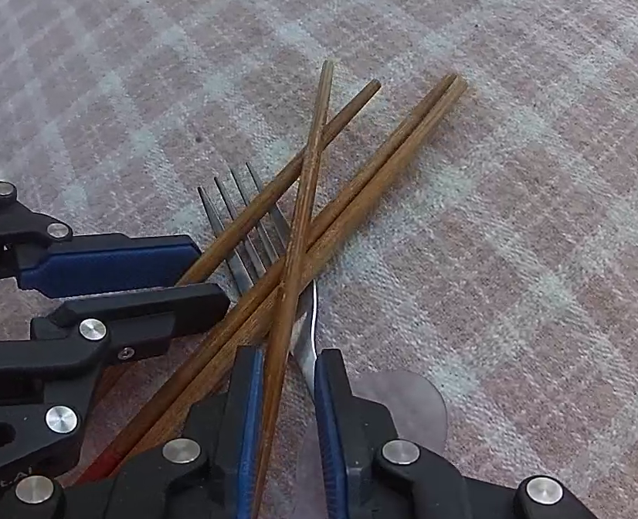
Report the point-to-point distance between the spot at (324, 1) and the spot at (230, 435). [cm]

18.3 cm

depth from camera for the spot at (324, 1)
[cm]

19.1 cm

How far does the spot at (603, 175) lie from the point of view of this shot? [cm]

14.0 cm

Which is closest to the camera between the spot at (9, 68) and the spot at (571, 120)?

The spot at (571, 120)

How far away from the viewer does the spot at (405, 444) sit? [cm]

8.2 cm

